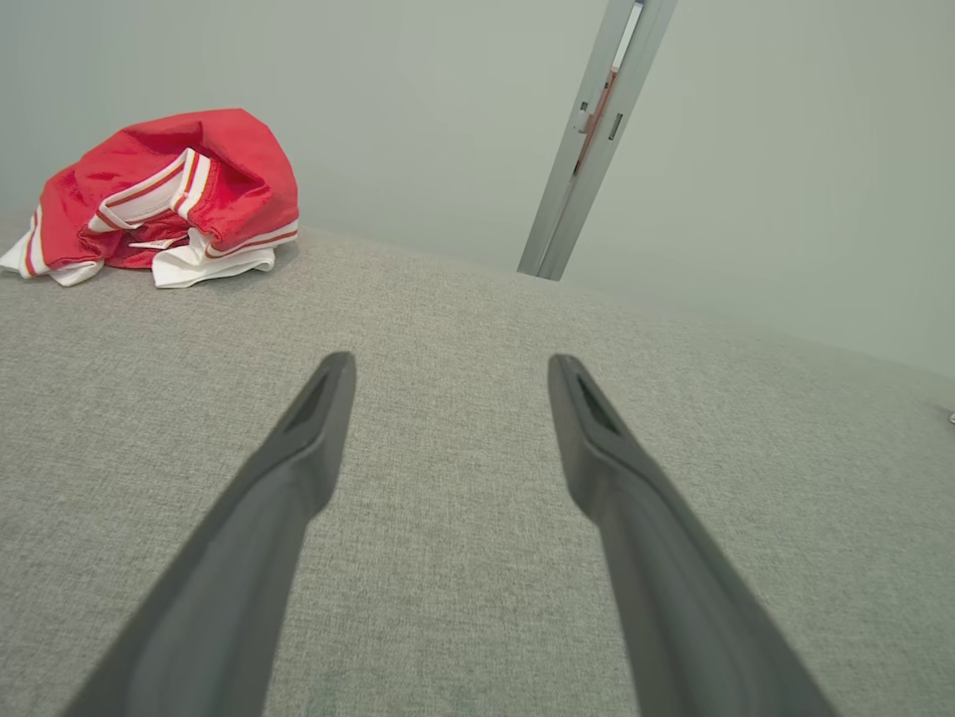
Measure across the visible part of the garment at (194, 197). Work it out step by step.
True span ≈ 17.9 cm
Edges: (27, 231), (294, 178)
Span in pixels = √((294 - 27)² + (231 - 178)²) = 272 px
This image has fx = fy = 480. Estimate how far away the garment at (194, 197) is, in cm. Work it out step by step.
Distance = focal length × true span / span in pixels = 480 × 17.9 / 272 = 31.6 cm
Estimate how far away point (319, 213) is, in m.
0.748
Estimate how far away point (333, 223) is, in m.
0.755
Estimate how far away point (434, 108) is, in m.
0.660
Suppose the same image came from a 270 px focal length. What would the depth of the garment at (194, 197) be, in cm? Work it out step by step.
Distance = focal length × true span / span in pixels = 270 × 17.9 / 272 = 17.8 cm
